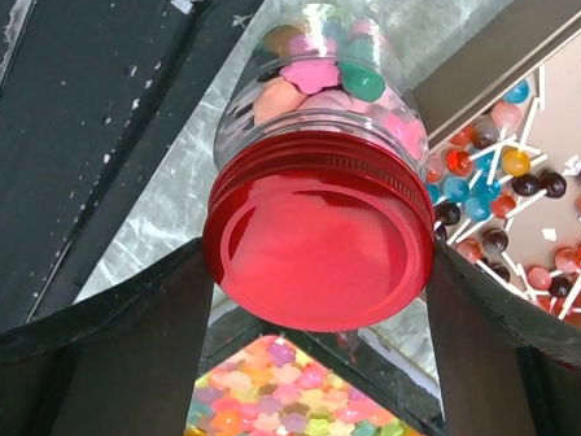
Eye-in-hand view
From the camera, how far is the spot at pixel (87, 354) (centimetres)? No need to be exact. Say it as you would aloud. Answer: Eight centimetres.
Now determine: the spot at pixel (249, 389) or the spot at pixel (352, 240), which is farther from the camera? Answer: The spot at pixel (249, 389).
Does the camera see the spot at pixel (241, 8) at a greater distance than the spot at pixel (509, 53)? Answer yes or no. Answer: Yes.
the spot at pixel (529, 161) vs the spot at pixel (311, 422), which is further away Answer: The spot at pixel (311, 422).
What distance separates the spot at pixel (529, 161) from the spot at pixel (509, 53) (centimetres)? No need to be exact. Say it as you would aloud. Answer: Eight centimetres.
